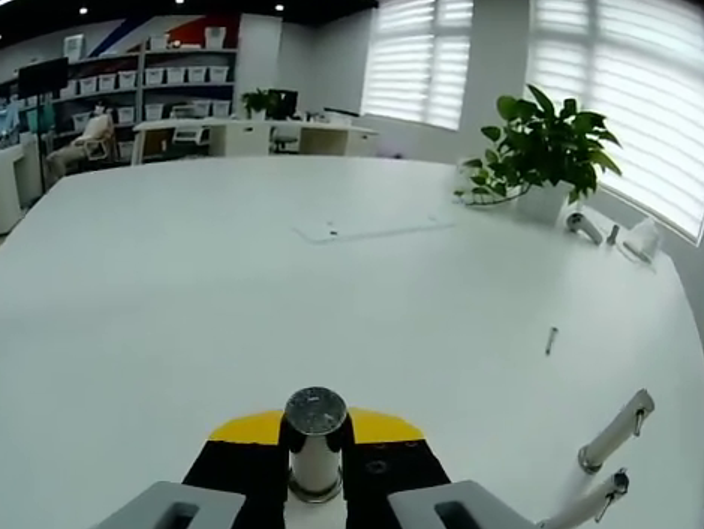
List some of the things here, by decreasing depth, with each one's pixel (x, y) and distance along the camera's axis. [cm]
- white storage bin: [217, 74], 415.3 cm
- white storage bin: [195, 74], 400.1 cm
- white storage bin: [174, 75], 386.5 cm
- white storage bin: [126, 114], 383.8 cm
- white storage bin: [214, 36], 382.8 cm
- white storage bin: [107, 83], 345.7 cm
- green potted plant: [258, 104], 293.5 cm
- green potted plant: [542, 156], 58.7 cm

